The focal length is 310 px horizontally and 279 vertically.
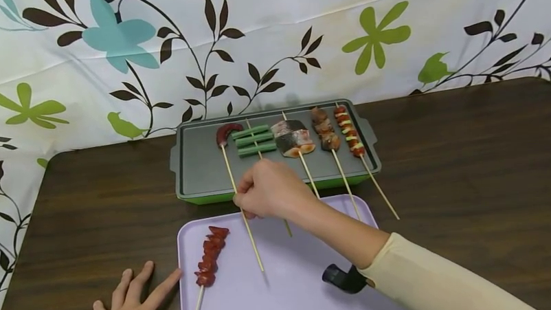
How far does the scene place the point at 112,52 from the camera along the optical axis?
1.419 feet

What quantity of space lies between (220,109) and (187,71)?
0.13m

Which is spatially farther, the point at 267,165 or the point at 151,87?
the point at 151,87

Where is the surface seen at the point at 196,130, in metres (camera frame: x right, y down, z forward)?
(-0.139, -0.047, 0.543)

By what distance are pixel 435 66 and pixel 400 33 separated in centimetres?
12.9

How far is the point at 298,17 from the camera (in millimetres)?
446

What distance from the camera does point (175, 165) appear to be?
50.2 cm

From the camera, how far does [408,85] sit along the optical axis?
64.6 cm

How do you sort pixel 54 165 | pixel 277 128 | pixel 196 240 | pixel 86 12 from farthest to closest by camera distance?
pixel 54 165 > pixel 277 128 > pixel 196 240 > pixel 86 12

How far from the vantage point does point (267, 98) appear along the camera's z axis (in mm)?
592

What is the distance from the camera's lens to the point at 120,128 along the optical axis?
577mm

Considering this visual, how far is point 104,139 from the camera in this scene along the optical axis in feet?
1.95

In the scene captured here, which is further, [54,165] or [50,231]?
[54,165]

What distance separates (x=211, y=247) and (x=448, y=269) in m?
0.29

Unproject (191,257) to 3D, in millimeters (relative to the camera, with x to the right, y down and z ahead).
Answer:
(-127, 174, 465)

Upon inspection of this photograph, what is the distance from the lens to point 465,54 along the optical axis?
0.60 metres

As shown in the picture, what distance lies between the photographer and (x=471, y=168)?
55.3cm

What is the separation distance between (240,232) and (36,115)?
0.41 meters

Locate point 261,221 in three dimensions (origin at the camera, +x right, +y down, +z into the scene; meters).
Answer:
(-0.023, 0.121, 0.516)

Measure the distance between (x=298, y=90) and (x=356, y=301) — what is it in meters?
0.39

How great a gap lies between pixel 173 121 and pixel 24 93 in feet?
0.81

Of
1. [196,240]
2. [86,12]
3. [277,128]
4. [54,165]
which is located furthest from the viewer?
[54,165]

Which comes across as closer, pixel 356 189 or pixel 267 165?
pixel 267 165
